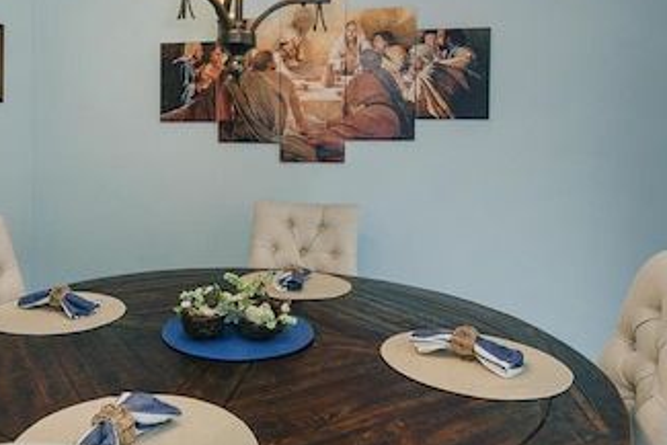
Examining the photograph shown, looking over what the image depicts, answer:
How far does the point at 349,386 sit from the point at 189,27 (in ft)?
6.73

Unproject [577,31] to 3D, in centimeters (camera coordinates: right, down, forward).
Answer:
(98, -81, 259)

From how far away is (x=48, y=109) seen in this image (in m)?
2.80

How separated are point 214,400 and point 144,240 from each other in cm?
193

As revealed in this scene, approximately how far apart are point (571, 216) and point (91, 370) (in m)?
2.15

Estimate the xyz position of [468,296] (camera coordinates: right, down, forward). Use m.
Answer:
(0.55, 0.30, 2.77)

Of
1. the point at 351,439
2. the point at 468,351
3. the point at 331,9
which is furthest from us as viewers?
the point at 331,9

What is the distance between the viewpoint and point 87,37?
8.94 feet

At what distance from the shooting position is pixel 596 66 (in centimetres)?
261

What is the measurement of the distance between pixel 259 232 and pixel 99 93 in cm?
122

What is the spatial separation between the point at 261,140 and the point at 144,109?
2.07 feet

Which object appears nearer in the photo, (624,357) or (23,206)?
(624,357)

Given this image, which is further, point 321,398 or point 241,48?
point 241,48

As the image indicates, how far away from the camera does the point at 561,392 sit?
1266mm

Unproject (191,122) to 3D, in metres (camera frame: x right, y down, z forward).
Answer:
(-0.71, -0.50, 2.74)

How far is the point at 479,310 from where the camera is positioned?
1806 mm

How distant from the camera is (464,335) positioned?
1396mm

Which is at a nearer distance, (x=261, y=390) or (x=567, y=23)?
(x=261, y=390)

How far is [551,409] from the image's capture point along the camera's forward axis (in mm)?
1200

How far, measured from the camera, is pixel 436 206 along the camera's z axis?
273 cm

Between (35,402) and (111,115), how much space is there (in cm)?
207

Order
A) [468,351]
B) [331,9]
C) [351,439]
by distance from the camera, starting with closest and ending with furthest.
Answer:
[351,439] < [468,351] < [331,9]

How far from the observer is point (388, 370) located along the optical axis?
4.34 feet
